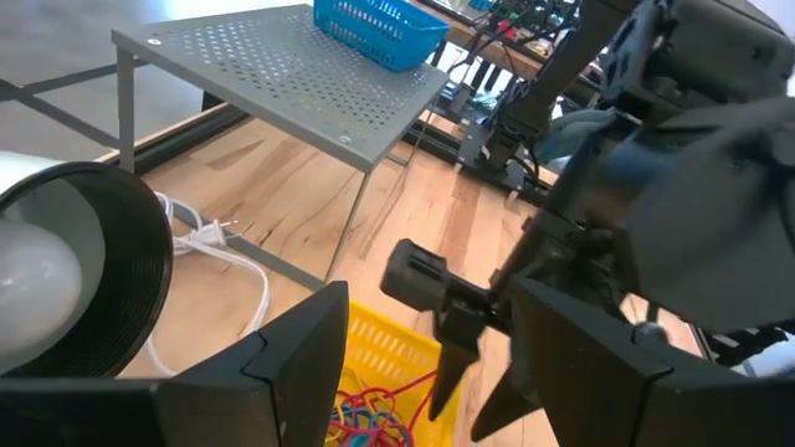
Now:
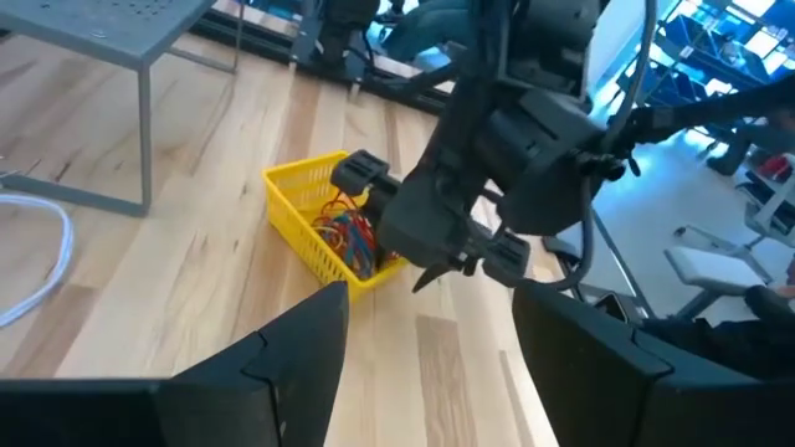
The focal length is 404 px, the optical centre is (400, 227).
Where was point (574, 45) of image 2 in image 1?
moved
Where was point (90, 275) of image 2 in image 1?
hidden
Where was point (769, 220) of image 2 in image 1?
out of view
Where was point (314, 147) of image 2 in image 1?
[472, 246]
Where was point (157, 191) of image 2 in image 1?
[334, 269]
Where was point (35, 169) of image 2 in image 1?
[247, 232]
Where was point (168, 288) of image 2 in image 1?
hidden
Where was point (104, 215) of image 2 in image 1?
[290, 284]
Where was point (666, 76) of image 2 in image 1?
out of view
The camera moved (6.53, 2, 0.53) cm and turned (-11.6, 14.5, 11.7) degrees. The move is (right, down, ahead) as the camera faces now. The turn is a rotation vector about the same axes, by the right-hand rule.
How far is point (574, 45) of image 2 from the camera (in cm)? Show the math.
In image 1: it moved, so can't triangulate
Estimated depth: about 25.5 cm
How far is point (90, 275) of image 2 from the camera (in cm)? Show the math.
In image 1: hidden, so can't triangulate
Estimated depth: about 30.9 cm
